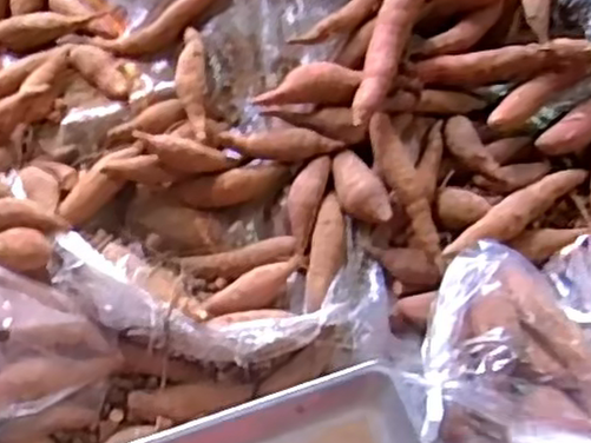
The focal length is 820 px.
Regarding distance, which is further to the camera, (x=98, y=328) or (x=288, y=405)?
(x=98, y=328)

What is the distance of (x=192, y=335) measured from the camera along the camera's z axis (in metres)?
0.658

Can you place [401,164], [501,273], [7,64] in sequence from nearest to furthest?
[501,273]
[401,164]
[7,64]

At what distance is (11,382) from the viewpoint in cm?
62.8

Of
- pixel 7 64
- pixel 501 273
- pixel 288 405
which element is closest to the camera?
pixel 288 405

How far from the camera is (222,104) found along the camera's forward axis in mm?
827

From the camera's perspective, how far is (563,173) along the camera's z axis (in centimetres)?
79.3

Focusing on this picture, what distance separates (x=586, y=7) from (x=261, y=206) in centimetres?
37.2

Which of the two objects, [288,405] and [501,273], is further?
[501,273]

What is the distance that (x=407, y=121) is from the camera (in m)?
0.804

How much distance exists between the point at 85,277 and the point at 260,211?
0.594 feet

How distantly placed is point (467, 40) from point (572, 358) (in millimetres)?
335

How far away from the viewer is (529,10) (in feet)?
2.648

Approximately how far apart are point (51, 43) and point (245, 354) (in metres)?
0.427

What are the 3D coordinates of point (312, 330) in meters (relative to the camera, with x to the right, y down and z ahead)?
(0.014, 0.092, 0.689)

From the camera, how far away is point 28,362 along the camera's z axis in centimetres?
64.0

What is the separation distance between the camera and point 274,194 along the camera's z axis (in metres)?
0.781

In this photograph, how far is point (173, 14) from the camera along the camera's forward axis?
2.698ft

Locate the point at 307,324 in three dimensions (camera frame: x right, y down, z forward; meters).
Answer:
(0.010, 0.087, 0.688)

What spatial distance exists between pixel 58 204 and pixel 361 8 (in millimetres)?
344

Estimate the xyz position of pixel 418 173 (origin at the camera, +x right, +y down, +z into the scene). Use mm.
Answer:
(114, -45, 774)

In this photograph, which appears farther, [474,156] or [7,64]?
[7,64]

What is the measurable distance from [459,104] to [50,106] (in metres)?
0.409
